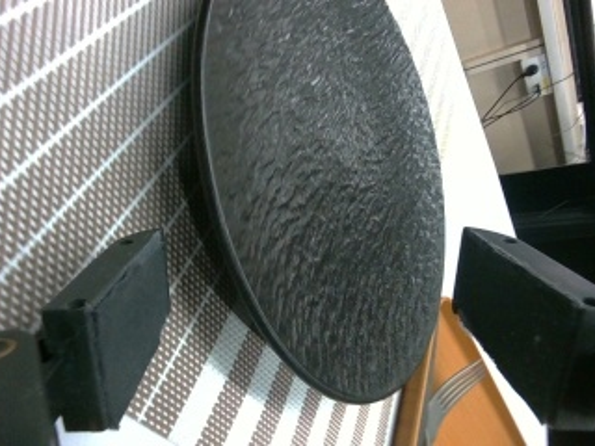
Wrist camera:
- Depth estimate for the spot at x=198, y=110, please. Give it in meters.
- 0.108 m from the camera.
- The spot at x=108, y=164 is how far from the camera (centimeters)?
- It's about 10.6 cm away.
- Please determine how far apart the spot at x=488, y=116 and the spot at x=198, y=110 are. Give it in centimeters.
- Around 183.8 cm, point to point.
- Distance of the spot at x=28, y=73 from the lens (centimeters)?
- Around 9.1 cm.
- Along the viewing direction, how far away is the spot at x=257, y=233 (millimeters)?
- 128 mm from the camera.
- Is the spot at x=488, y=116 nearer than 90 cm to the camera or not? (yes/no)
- no
